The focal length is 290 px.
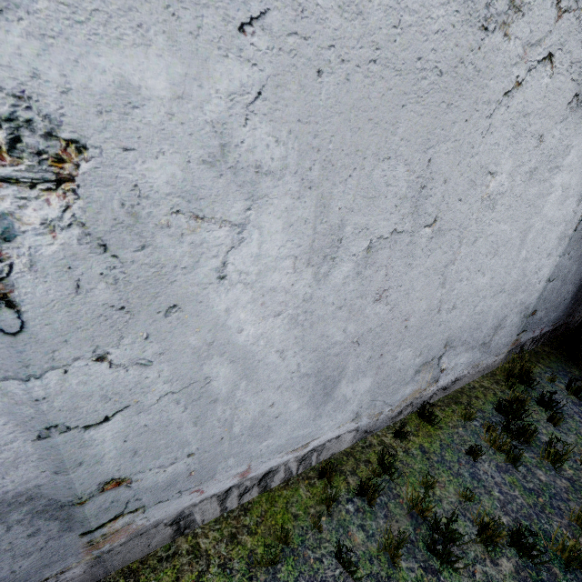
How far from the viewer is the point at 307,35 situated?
177cm

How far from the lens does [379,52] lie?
2047 millimetres

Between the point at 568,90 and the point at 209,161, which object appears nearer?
the point at 209,161

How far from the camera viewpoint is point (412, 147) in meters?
2.58

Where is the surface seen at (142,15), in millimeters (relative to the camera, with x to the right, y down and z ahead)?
(-707, -1307, 1383)

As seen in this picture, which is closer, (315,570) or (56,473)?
(56,473)

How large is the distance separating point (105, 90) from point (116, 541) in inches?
152

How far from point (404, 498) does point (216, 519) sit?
252 centimetres

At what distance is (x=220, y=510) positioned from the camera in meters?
3.59

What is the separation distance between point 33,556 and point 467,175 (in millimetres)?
5428

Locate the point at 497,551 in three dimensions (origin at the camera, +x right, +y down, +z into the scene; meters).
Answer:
(2.54, 3.20, 3.58)

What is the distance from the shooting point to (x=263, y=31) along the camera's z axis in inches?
65.0

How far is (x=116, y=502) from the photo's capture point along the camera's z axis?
2668 millimetres

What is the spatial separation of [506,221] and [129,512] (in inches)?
220

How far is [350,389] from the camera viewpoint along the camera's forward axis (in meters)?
3.89

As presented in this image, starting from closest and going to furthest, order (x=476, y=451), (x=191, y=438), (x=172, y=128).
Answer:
(x=172, y=128) → (x=191, y=438) → (x=476, y=451)

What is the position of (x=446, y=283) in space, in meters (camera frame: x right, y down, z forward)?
(2.09, -0.10, 3.92)

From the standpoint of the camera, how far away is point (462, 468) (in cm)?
450

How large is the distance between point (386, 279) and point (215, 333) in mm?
1946

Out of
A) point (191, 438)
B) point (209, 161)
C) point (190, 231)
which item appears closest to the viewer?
point (209, 161)

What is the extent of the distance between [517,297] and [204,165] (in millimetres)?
6162

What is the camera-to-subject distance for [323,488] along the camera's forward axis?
394cm

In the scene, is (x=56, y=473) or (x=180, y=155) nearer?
(x=180, y=155)
